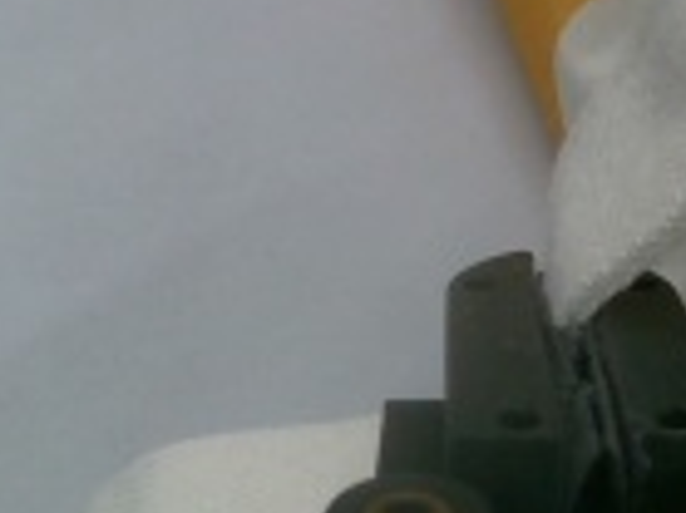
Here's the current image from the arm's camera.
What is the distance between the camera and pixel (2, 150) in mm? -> 181 mm
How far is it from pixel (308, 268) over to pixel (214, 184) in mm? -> 22 mm
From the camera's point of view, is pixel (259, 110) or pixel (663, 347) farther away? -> Pixel (259, 110)
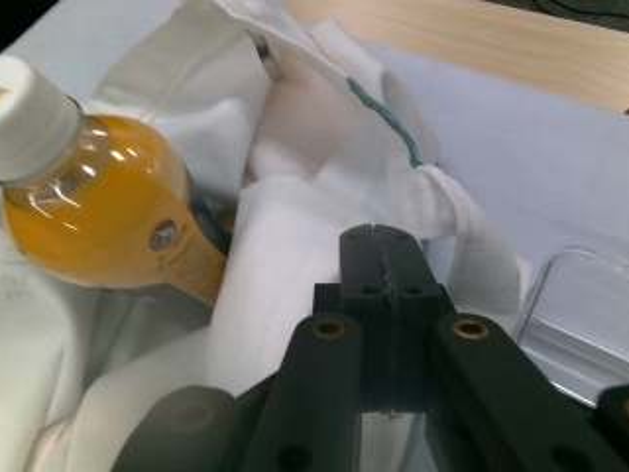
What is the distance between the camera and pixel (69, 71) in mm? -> 375 mm
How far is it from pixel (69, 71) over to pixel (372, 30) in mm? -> 262 mm
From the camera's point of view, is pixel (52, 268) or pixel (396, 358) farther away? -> Pixel (52, 268)
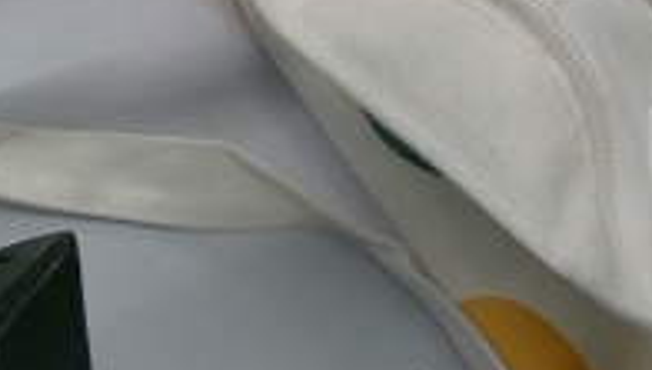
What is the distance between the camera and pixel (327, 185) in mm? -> 209 mm
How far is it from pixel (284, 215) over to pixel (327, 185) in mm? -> 19 mm
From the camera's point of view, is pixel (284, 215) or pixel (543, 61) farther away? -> Pixel (284, 215)
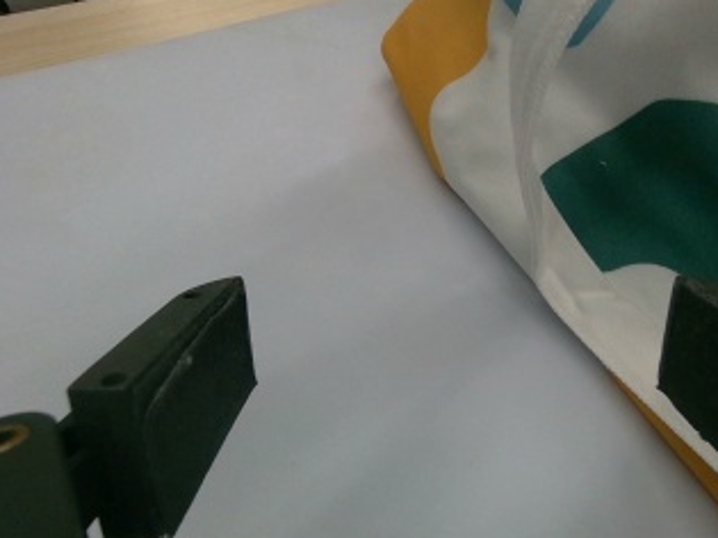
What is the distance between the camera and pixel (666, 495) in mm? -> 160 mm
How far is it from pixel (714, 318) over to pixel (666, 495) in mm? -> 118 mm
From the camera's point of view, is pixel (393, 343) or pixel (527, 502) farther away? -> Pixel (393, 343)
